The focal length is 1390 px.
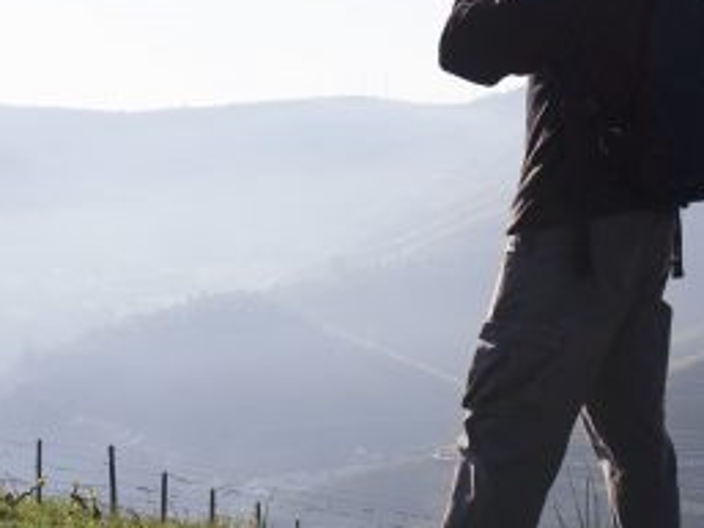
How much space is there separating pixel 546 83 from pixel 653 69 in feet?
1.24

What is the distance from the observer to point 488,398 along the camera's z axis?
4.18 metres

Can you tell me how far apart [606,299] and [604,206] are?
11.0 inches

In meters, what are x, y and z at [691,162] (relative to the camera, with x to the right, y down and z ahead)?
(0.98, -0.29, 4.08)

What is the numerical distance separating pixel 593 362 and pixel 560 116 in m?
0.75

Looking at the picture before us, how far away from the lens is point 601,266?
13.7 feet

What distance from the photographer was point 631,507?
4674mm

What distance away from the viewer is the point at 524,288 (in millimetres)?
4233

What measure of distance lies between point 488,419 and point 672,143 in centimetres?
97

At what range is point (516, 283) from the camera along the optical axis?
4.27 meters

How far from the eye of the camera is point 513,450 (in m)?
4.13

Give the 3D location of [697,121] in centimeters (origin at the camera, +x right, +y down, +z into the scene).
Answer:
(100, -41, 408)

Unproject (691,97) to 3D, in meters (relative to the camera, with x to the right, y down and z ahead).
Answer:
(0.99, -0.49, 4.09)

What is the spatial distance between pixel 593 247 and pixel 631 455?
819mm

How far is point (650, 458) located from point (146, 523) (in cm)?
885

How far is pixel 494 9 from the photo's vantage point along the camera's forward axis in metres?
4.12

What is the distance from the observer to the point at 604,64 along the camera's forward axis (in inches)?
165

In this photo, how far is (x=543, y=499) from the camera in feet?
13.8
